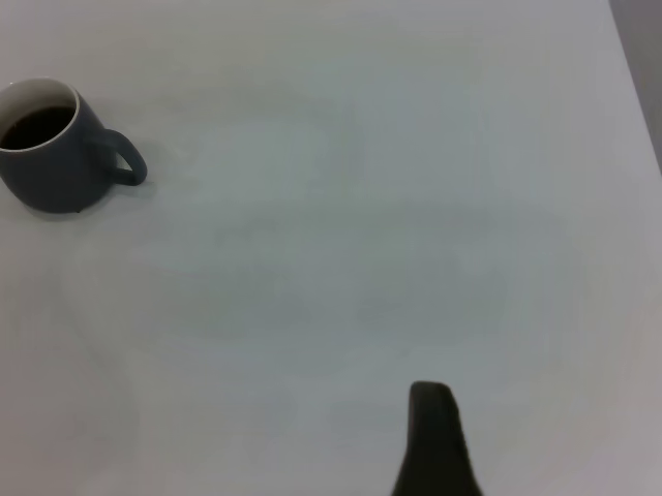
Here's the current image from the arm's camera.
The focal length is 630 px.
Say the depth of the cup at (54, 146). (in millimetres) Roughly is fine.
494 mm.
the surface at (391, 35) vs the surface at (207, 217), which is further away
The surface at (391, 35).
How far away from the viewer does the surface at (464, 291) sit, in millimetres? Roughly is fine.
520 mm.
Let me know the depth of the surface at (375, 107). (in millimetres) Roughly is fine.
617 mm.
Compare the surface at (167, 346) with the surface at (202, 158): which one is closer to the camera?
The surface at (167, 346).
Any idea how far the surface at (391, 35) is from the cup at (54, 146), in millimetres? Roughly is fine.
359 mm.
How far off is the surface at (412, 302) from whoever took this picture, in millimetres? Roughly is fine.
516 mm.
